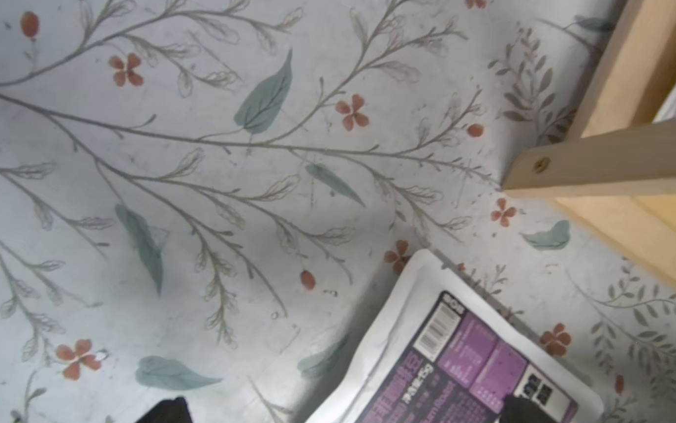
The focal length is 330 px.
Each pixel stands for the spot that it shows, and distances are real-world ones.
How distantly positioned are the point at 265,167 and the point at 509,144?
112 mm

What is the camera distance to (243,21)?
133mm

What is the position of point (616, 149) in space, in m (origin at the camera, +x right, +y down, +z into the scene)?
(0.089, -0.018, 0.106)

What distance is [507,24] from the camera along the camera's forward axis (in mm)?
155

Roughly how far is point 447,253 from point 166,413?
121 mm

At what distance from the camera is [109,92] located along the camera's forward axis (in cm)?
12.5

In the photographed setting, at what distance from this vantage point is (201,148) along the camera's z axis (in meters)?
0.131

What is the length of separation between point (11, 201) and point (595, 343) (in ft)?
0.861

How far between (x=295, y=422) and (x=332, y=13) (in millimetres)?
161

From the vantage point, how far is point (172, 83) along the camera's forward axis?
129 mm

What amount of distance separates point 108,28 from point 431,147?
0.133m

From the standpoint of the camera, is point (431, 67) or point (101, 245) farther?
point (431, 67)

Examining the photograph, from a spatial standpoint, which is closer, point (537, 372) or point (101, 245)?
point (101, 245)

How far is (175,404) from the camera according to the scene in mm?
95

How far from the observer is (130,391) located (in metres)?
0.126

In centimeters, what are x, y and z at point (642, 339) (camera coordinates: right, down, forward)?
(16.2, 6.4, 17.2)

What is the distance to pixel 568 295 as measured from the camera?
16.3 cm

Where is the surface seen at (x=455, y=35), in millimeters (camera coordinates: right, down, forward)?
(52, -73, 150)

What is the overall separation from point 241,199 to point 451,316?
10.1 cm

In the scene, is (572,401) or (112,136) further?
(572,401)

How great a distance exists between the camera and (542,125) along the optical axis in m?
0.159
